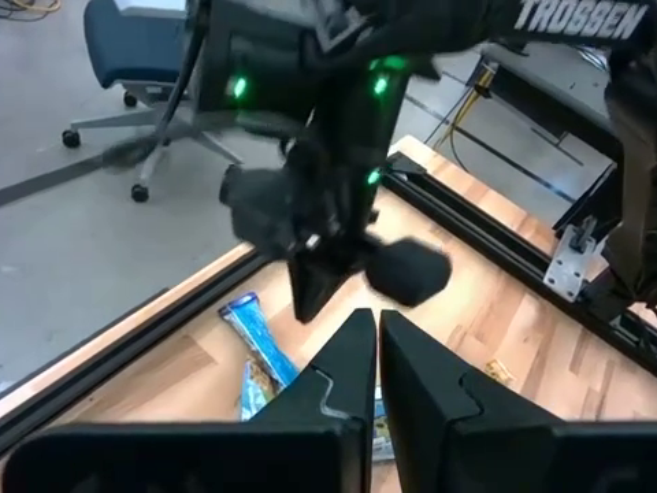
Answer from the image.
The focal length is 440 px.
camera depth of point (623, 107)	36 cm
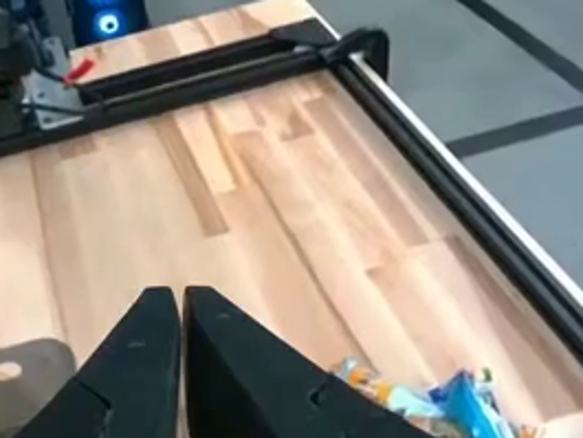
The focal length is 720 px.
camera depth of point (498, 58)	236 cm
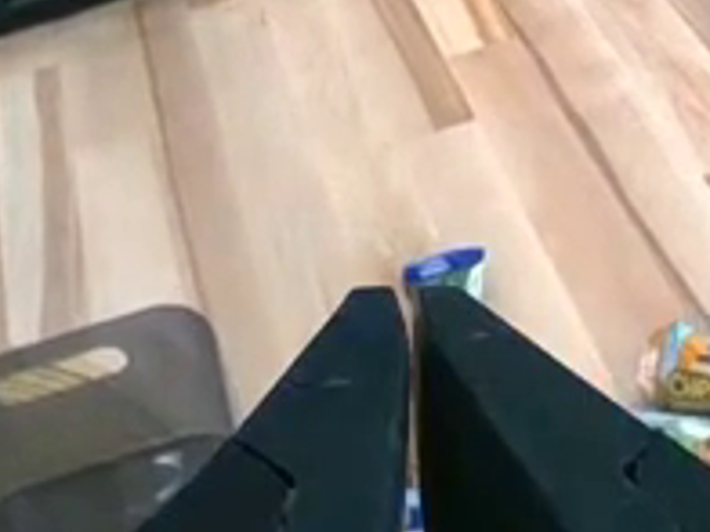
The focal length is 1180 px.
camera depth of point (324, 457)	7 cm
